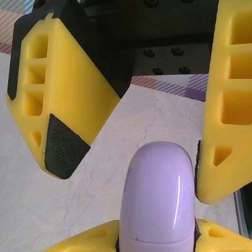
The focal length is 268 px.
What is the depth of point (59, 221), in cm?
36.3
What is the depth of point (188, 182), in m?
0.070
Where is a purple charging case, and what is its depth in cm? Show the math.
Pixel: (154, 198)
Opposite edges: (119, 219), (195, 222)
Span in pixels = √((195 − 119)² + (222 − 219)²) = 76 px
Physical span ≈ 1.9 cm
Distance = focal length × physical span / span in pixels = 268 × 1.9 / 76 = 6.7 cm
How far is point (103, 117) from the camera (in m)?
0.136
